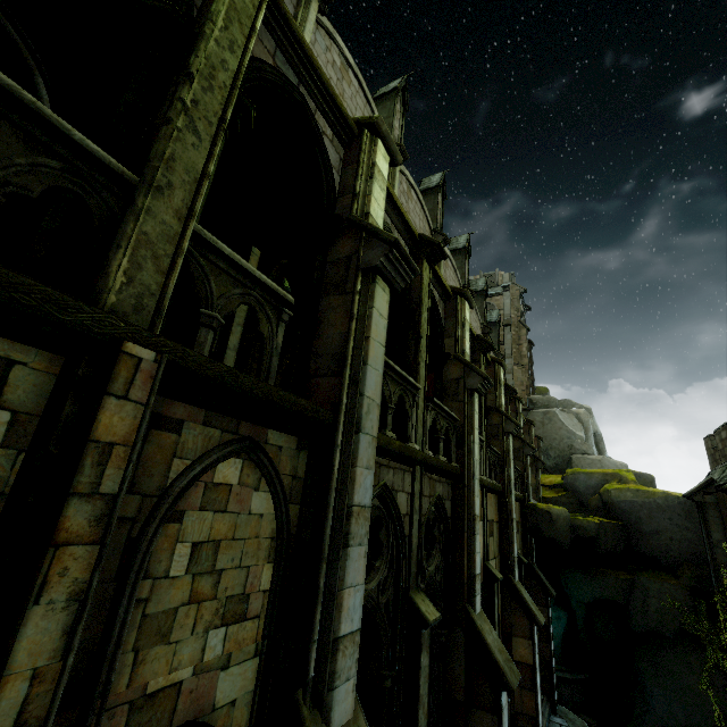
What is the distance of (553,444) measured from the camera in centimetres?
3161

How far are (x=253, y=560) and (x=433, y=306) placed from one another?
27.8ft

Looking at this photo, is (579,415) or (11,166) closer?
(11,166)

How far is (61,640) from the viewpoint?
2100 mm

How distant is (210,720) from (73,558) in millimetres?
2154

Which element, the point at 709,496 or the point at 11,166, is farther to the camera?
the point at 709,496

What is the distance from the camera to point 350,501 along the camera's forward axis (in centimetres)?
436

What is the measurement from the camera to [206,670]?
123 inches

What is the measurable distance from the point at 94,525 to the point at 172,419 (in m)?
0.95

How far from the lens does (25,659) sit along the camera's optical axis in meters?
1.96

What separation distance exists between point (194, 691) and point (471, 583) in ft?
23.9

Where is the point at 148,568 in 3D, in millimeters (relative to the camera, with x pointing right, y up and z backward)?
(-1659, -1580, -2801)

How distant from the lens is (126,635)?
2.63m

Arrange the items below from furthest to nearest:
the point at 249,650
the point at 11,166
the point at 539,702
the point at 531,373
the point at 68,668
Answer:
the point at 531,373, the point at 539,702, the point at 249,650, the point at 11,166, the point at 68,668

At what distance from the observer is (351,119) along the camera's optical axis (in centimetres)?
659

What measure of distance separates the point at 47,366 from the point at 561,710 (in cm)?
2320

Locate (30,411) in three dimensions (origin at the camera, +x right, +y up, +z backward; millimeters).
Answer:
(-2062, -299, -2248)

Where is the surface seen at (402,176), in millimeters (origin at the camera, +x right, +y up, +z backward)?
(1867, 8900, -17312)

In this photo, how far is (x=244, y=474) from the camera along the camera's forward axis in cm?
369

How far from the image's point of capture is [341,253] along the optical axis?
227 inches

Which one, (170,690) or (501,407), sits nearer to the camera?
(170,690)

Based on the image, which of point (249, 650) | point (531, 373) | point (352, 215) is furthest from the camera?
point (531, 373)

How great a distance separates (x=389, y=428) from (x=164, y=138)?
4.99 meters
